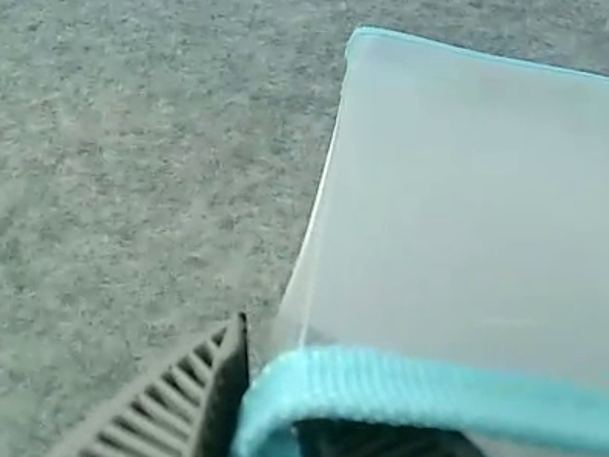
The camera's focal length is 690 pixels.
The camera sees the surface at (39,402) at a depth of 0.226 m.
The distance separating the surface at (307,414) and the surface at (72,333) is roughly 0.164 m.
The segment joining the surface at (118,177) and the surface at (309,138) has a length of 0.078 m.
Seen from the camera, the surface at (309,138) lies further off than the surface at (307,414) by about 0.192 m.
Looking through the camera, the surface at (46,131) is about 0.294 m away.
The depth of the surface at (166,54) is 0.320 m.
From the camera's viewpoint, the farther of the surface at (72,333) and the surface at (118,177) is the surface at (118,177).
